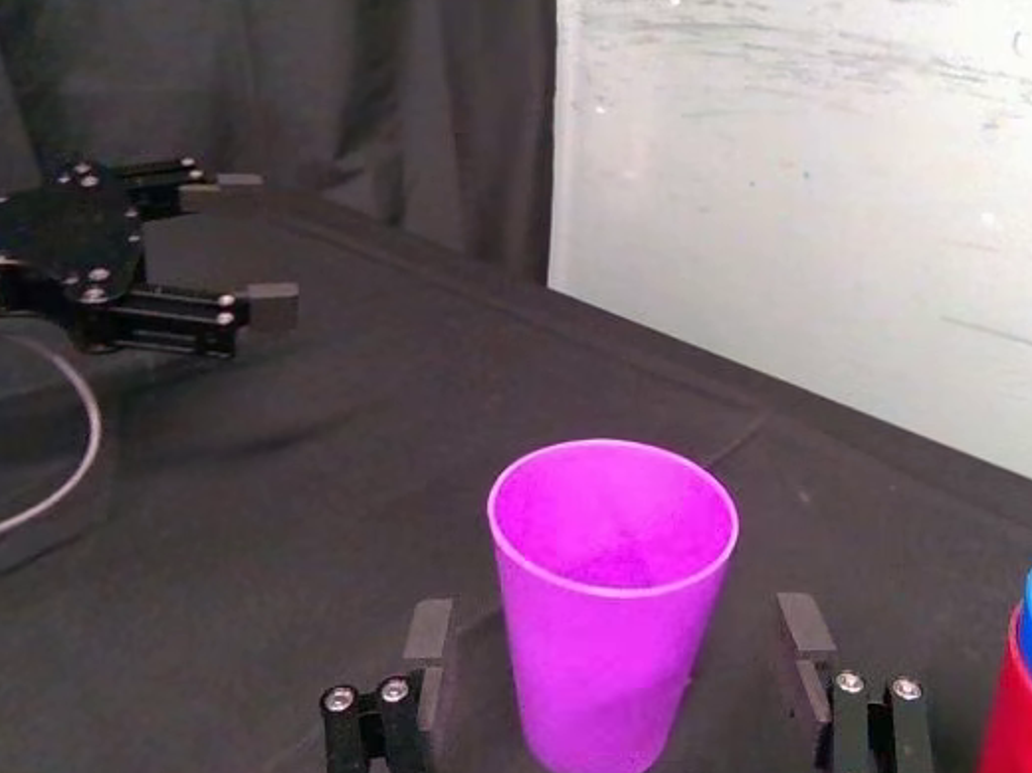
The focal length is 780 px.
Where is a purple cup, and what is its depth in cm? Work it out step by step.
Location: (617, 530)
Endpoints: (601, 441), (651, 762)
Size in pixels = sqrt((651 - 601)^2 + (762 - 441)^2) = 325 px
Physical size ≈ 9.4 cm
Depth = focal length * physical size / size in pixels = 780 * 9.4 / 325 = 22.6 cm
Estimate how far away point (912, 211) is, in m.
0.647
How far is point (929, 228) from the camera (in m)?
0.641
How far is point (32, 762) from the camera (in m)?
0.219
